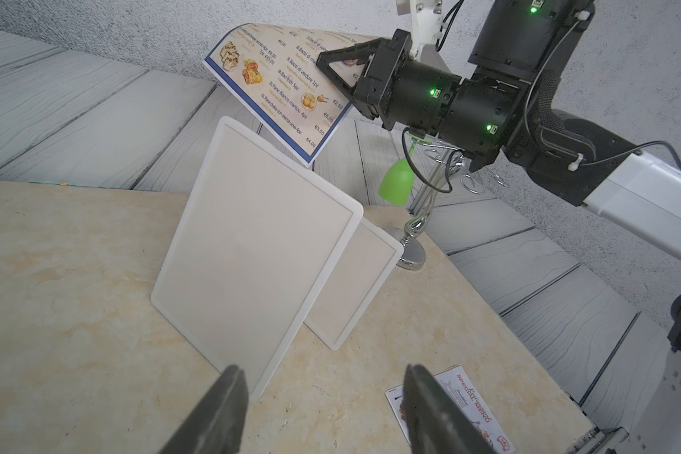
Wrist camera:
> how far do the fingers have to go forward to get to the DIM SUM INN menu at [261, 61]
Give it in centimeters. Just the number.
31.6
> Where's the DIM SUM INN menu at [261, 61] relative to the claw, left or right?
left
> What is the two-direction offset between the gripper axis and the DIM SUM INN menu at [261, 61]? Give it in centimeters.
left by 6.4, then up by 8.0
